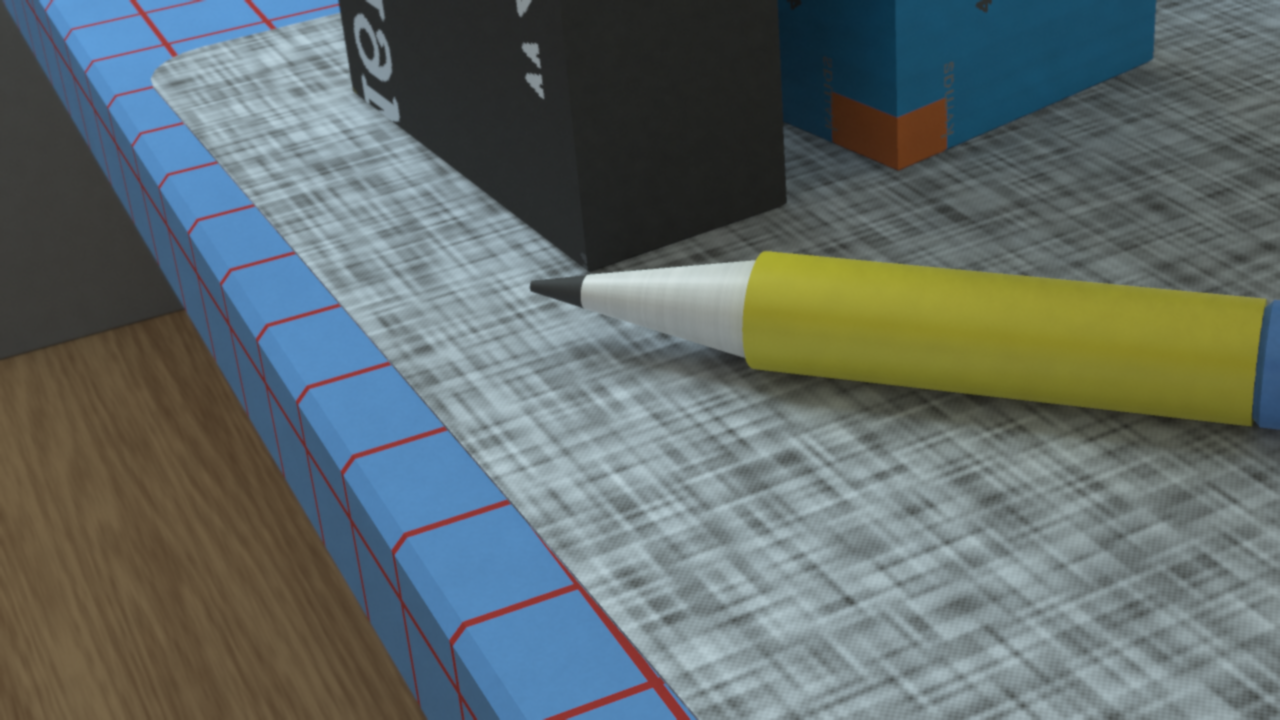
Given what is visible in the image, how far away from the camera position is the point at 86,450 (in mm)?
1773

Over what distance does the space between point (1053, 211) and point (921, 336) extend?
0.209ft

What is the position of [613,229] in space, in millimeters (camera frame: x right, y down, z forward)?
(-4, -20, 319)

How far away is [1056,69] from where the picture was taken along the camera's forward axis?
0.357 meters

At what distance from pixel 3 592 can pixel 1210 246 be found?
1429 mm

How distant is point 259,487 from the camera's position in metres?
1.701

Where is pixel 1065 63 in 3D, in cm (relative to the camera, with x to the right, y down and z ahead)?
(7.4, -5.2, 35.8)

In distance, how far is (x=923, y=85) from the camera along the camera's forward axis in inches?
13.31

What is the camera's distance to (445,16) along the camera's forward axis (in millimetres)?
337

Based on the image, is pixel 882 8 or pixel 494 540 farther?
pixel 882 8

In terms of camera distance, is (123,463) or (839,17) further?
(123,463)

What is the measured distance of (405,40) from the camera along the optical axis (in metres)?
0.357

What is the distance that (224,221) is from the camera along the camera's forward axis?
0.348m

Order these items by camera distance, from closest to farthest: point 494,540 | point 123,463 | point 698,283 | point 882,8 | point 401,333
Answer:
point 494,540 < point 698,283 < point 401,333 < point 882,8 < point 123,463

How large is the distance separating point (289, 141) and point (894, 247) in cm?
11.9

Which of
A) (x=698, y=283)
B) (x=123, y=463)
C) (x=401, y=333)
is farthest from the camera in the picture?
(x=123, y=463)

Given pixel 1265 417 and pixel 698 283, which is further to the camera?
pixel 698 283

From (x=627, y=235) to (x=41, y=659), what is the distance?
1.304m

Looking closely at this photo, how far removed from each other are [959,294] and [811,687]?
6.6 cm

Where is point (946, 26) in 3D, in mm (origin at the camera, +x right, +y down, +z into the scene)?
(50, -55, 336)

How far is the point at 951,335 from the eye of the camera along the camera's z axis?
27.2 centimetres

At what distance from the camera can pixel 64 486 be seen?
67.96 inches

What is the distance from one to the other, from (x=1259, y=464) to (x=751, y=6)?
0.348 feet
